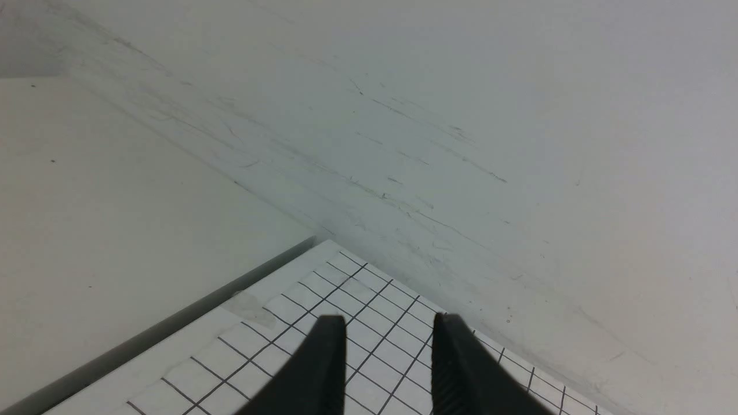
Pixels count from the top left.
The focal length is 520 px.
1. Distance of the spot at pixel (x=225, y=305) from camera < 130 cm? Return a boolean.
True
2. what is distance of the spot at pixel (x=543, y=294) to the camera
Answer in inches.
That's 26.3 in.
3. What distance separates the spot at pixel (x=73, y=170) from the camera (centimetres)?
I'd say 73.3 cm.
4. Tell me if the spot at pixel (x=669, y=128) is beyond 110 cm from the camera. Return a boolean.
False
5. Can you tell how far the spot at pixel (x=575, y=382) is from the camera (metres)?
The depth is 0.694 m.
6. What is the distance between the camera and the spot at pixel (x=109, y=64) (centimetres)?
Roughly 88.0 cm.
